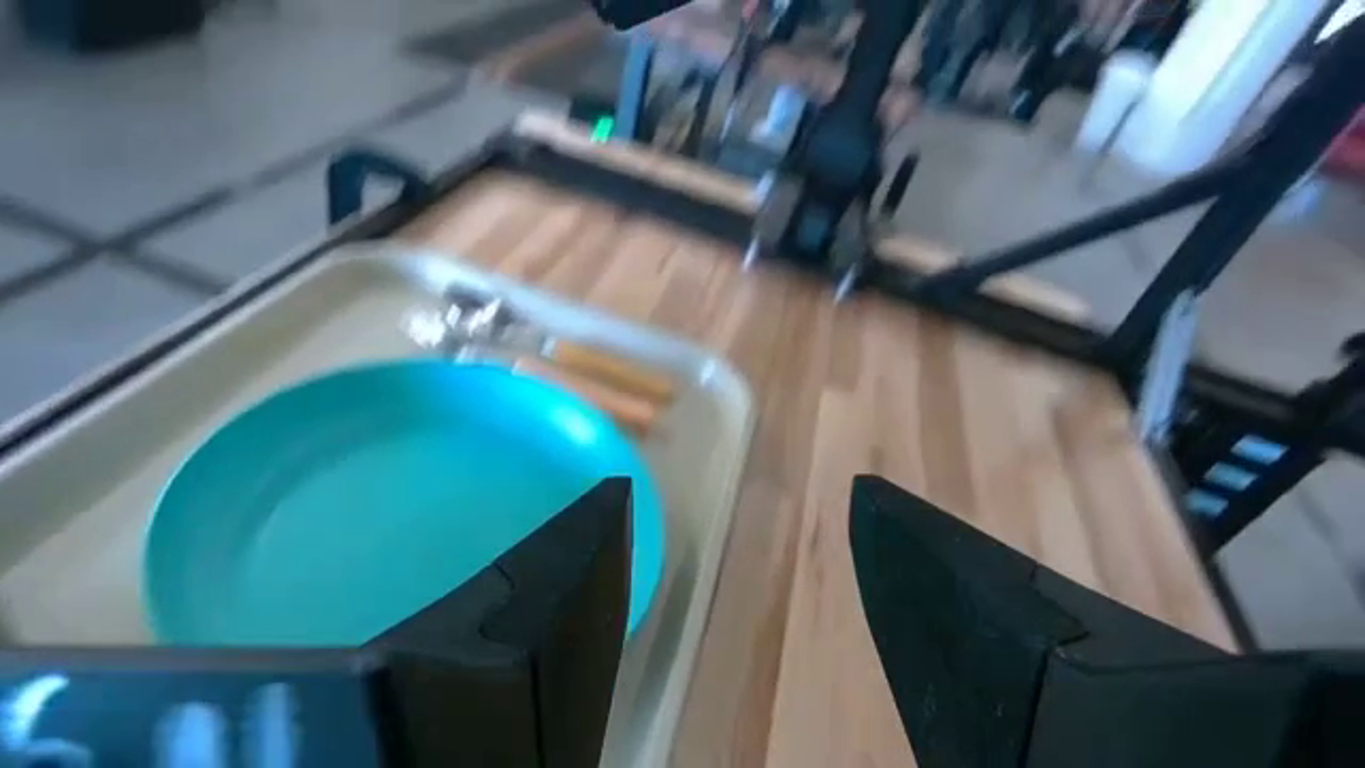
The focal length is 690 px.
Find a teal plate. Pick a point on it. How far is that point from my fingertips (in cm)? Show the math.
Where the fingertips would meet: pixel (751, 511), depth ≈ 11.0 cm
Teal plate: pixel (395, 468), depth ≈ 41.3 cm
Forward = object depth - fingertip depth = 41.3 - 11.0 = 30.3 cm
Right of the fingertips ≈ -18.5 cm
Down from the fingertips ≈ 2.8 cm
Straight-line distance = √(forward² + right² + down²) = √(30.3² + (-18.5)² + 2.8²) = 35.6 cm
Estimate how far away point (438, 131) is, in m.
2.88
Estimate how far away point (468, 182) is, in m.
0.74
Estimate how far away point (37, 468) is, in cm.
34.3
